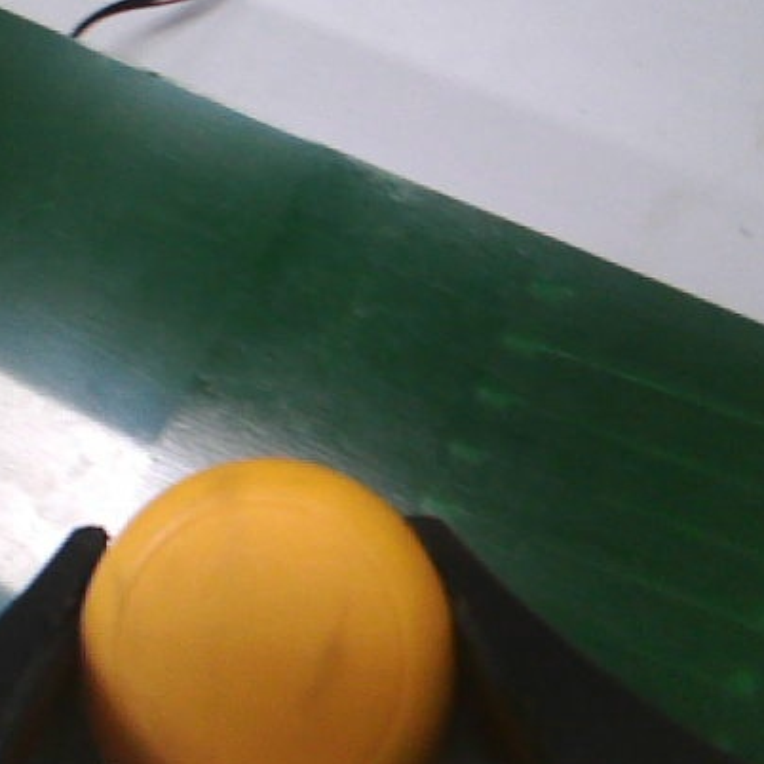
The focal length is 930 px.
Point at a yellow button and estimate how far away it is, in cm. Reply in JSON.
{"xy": [270, 643], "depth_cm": 8.8}
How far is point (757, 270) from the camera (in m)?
0.300
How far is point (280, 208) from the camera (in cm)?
24.2
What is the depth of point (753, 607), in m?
0.206
